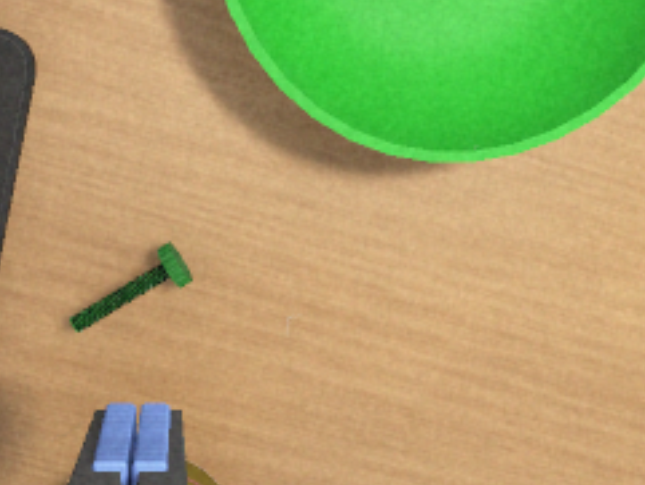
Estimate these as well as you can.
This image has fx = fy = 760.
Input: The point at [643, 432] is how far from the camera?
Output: 287mm.
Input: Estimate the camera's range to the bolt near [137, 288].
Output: 232mm.
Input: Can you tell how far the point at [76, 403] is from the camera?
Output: 248mm.
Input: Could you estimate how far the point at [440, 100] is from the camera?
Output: 230mm.
